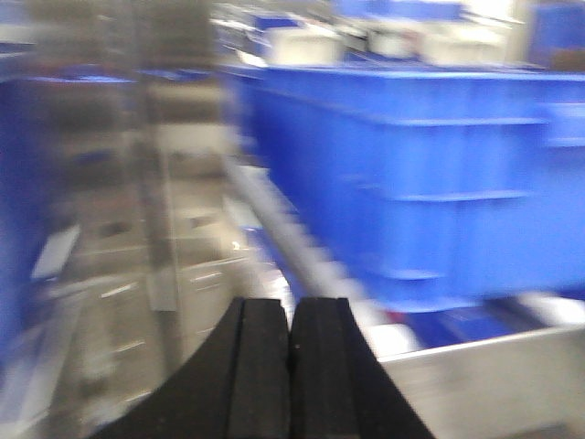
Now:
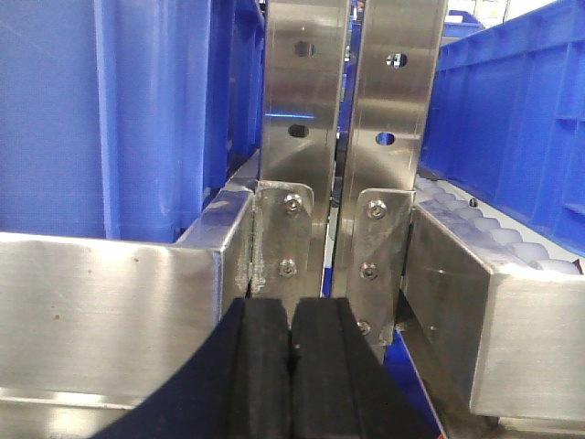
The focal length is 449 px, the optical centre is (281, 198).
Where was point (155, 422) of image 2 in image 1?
on the gripper
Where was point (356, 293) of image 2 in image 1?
hidden
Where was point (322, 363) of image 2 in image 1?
on the gripper
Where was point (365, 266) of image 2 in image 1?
hidden
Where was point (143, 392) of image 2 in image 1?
out of view
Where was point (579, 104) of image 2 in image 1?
[367, 176]
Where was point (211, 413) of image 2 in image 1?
on the gripper
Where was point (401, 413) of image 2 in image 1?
on the gripper
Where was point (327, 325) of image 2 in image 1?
on the gripper
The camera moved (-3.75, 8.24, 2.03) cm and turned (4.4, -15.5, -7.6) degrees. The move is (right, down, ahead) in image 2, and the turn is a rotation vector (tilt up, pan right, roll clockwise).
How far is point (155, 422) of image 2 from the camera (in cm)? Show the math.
Same point in image 1: it moves with the camera, so can't triangulate
Estimated depth ≈ 6.5 cm
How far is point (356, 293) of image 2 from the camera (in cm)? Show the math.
Same point in image 1: hidden, so can't triangulate
Estimated depth ≈ 30.2 cm
